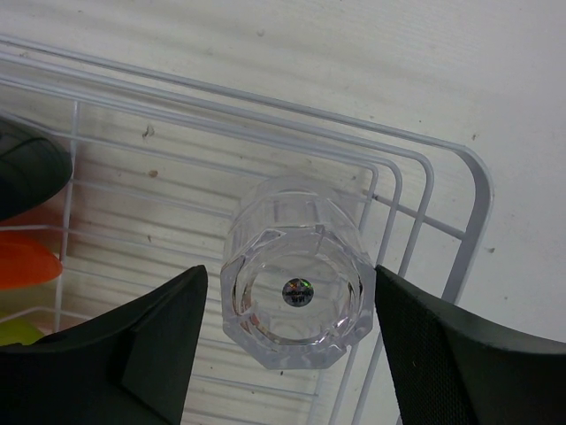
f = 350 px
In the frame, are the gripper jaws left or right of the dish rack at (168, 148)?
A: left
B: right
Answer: B
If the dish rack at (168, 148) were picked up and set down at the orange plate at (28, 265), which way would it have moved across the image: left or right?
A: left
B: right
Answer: A
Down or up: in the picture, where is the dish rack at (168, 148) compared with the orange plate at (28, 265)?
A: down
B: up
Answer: B
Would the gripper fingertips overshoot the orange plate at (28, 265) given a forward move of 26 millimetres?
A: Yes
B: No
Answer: A
